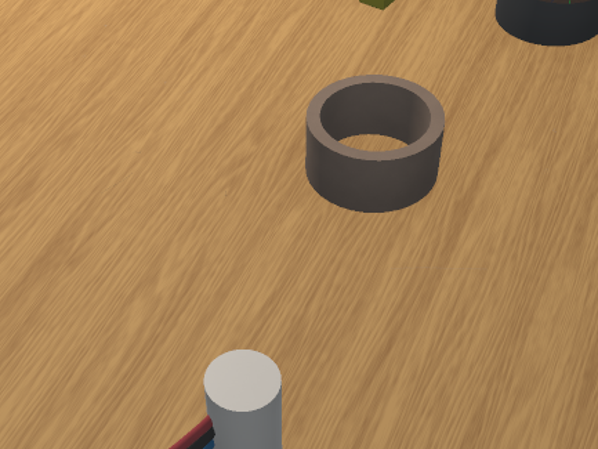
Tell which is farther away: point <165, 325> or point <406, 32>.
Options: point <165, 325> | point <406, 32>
point <406, 32>

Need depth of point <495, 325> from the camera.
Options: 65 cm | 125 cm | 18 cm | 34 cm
65 cm

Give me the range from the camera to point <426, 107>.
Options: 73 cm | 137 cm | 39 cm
73 cm

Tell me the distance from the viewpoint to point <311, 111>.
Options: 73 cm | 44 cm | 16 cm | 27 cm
73 cm

